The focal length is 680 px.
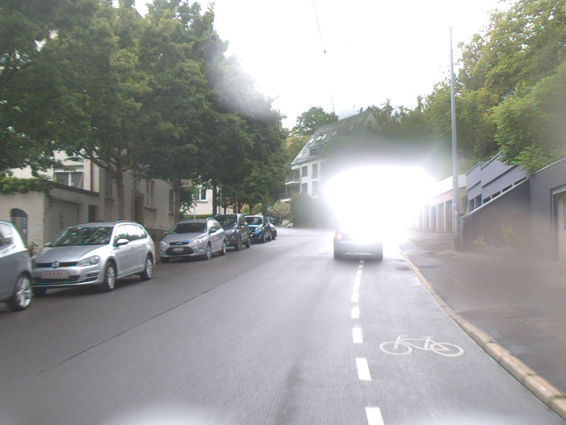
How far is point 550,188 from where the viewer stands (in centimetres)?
2384

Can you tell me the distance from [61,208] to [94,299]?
16.0m

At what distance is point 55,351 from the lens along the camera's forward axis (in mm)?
7940

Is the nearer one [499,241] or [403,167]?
[499,241]

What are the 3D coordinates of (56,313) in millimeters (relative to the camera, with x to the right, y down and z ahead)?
(-3753, 1603, 11391)

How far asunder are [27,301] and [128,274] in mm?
3721

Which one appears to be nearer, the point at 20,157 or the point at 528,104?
the point at 20,157

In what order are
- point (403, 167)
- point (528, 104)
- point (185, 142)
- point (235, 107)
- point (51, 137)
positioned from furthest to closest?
point (403, 167)
point (235, 107)
point (185, 142)
point (528, 104)
point (51, 137)

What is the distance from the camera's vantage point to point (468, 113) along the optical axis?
185 ft

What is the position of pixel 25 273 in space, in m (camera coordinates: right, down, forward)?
(-4.65, 1.05, 12.39)

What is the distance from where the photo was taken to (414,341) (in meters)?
8.40

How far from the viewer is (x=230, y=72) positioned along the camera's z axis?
30523 millimetres

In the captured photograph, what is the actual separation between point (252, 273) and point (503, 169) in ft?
65.0

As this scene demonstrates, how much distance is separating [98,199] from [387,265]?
15665 millimetres

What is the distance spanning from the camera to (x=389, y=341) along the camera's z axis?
8400 mm

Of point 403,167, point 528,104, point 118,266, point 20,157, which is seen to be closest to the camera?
point 118,266

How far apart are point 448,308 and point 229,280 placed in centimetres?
604

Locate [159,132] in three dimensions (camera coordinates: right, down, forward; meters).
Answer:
(-4.33, -2.68, 23.98)

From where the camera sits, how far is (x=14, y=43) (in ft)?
44.9

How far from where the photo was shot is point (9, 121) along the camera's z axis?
54.2 ft

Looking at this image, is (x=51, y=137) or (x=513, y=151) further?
(x=513, y=151)

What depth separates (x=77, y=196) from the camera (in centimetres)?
2916

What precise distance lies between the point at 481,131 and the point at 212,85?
105 ft
